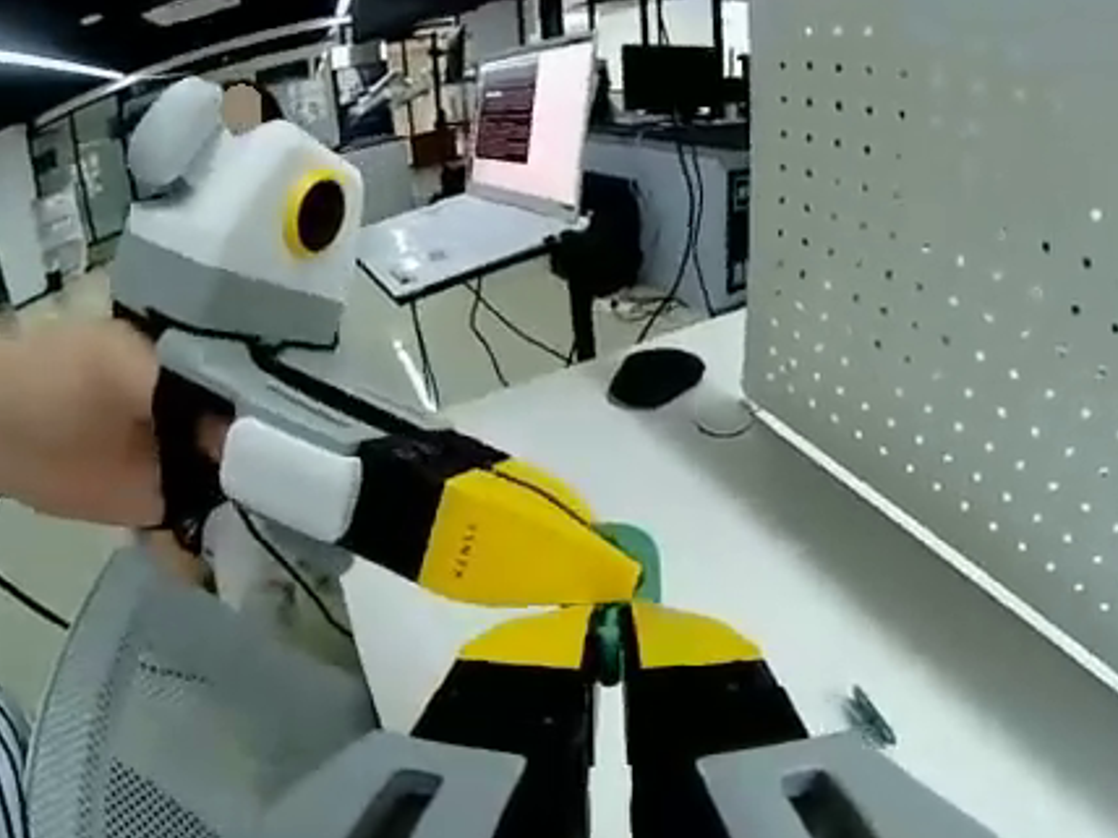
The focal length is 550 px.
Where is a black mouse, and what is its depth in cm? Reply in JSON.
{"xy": [654, 377], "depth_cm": 54.8}
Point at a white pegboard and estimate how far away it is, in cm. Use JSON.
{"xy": [967, 306], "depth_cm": 27.3}
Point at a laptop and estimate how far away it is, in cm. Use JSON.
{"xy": [521, 202], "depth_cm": 76.8}
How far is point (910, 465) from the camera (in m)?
0.341
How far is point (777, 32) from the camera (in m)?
0.337
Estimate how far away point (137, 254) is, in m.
0.111
